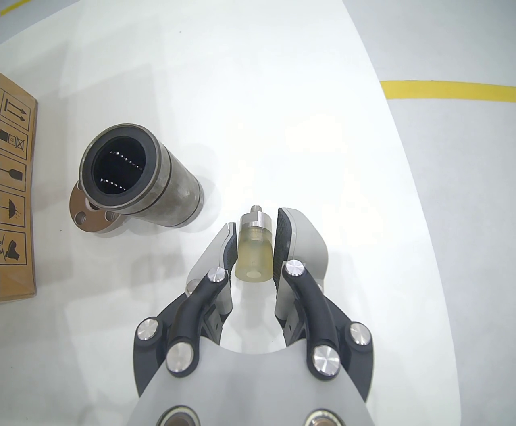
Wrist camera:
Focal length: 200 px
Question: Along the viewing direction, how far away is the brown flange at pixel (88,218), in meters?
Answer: Its depth is about 0.160 meters.

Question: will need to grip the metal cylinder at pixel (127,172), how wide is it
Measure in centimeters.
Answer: Somewhere near 4.9 centimeters.

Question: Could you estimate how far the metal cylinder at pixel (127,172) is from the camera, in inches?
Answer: Roughly 5.5 inches from the viewpoint.

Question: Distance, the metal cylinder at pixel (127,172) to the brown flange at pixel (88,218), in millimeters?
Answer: It comes to 60 millimeters.

